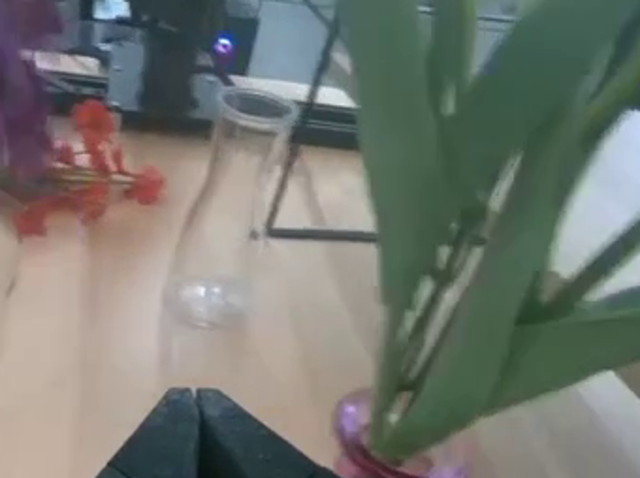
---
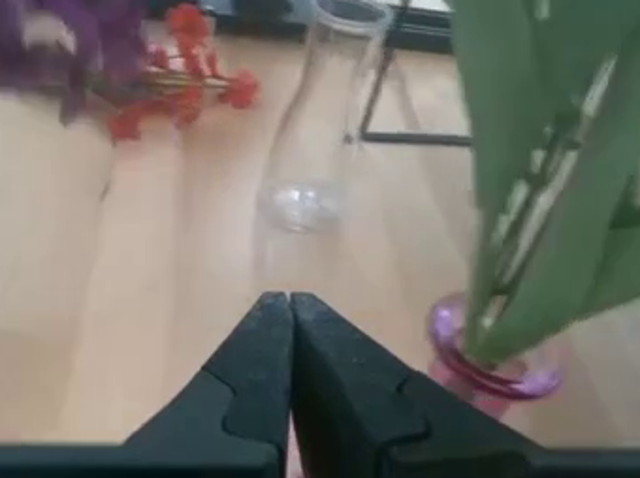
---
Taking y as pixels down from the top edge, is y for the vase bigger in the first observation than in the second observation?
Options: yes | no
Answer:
yes
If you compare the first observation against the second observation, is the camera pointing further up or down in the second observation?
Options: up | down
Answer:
down
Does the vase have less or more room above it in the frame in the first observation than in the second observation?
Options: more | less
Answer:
more
